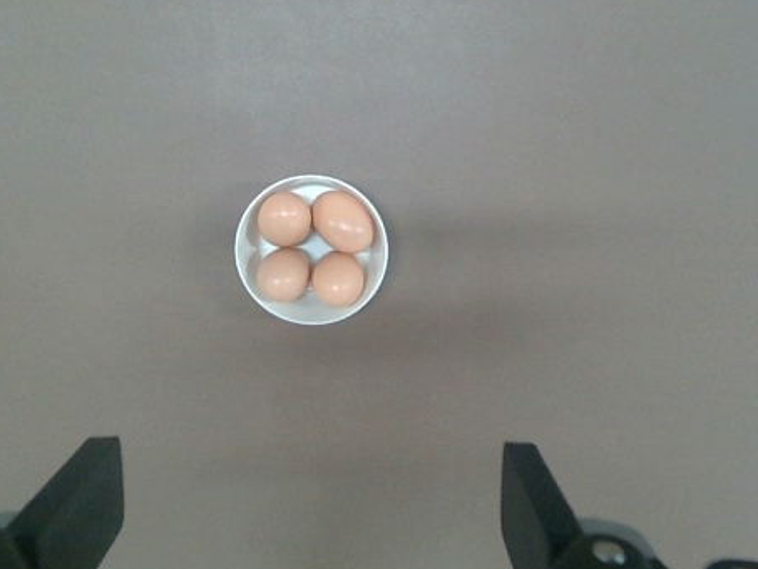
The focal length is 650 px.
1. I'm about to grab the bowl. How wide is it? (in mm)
Approx. 121 millimeters
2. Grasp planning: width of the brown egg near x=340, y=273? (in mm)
Approx. 41 millimeters
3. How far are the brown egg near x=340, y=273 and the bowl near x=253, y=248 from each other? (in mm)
Approx. 74 millimeters
